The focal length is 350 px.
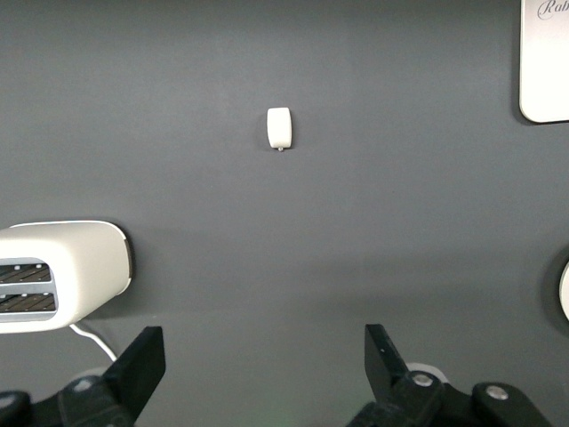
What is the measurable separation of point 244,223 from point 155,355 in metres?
0.456

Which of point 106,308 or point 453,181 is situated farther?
point 106,308

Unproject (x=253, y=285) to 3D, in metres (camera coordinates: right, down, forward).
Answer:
(-0.060, 0.121, 0.614)

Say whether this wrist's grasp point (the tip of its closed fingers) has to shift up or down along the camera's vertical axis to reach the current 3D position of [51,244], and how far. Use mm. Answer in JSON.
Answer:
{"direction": "up", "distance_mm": 27}

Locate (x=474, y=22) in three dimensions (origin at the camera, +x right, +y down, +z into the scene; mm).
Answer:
(294, -306, 536)

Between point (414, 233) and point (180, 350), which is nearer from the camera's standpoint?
point (414, 233)

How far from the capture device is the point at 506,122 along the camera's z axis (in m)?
0.558

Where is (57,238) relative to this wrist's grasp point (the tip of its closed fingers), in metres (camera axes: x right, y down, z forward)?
(-0.304, -0.033, 0.302)

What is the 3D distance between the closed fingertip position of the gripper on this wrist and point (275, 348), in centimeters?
49.9

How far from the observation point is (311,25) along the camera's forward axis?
545mm

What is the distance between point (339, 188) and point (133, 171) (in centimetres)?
35.2

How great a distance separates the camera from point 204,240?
1.981 feet

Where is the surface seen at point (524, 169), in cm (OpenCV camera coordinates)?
(39.5, -8.0, 56.9)

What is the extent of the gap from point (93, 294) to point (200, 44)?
1.375 feet

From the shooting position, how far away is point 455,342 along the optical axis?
619 millimetres

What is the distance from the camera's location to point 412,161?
0.572 metres

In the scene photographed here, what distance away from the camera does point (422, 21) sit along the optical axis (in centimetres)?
53.9

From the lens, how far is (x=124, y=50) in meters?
0.559

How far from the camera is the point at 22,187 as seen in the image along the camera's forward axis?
1.959 ft

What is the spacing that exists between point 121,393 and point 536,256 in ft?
2.234

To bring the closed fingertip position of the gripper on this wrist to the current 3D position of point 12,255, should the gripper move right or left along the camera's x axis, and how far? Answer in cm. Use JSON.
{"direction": "left", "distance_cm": 34.6}

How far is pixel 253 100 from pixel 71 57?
0.309 m

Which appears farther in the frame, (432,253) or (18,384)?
(18,384)

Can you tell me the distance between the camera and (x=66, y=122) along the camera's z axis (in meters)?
0.579

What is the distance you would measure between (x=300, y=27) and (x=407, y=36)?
0.170 m
